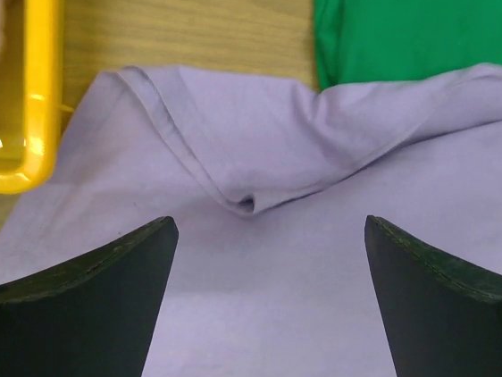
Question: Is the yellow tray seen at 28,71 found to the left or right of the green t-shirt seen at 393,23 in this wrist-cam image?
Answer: left

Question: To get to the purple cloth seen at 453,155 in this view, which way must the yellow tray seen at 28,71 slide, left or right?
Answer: right

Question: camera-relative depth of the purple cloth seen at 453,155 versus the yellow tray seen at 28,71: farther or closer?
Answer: farther

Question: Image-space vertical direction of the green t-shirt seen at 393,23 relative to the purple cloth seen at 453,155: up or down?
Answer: up

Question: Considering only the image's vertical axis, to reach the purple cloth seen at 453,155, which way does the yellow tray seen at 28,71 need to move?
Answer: down

